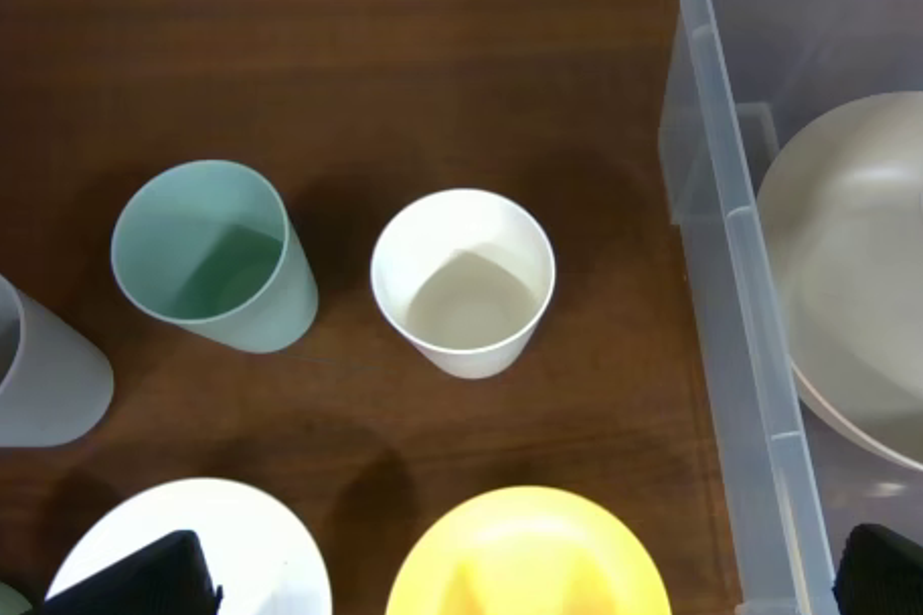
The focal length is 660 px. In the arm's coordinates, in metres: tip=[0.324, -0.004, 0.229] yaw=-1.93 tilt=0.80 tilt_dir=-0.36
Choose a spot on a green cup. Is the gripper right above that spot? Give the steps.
Green cup: pixel (209, 257)
Going straight down, the gripper lands at: (527, 565)
Offset right in the picture ≈ -0.167 m
Offset up in the picture ≈ 0.149 m
Picture right, in the arm's axes = (cos(yaw), sin(yaw)) = (cos(-1.93), sin(-1.93)) = (-0.352, -0.936)
Picture up, in the arm's axes = (-sin(yaw), cos(yaw)) = (0.936, -0.352)
Move = offset right · picture right + offset up · picture up = -0.167 · (-0.352, -0.936) + 0.149 · (0.936, -0.352) = (0.198, 0.104) m
New position = tip + move = (0.324, -0.004) + (0.198, 0.104) = (0.522, 0.100) m
Length of the move = √(0.198² + 0.104²) = 0.224 m
Lined up (within 0.02 m)? 0.224 ≥ 0.02, so no
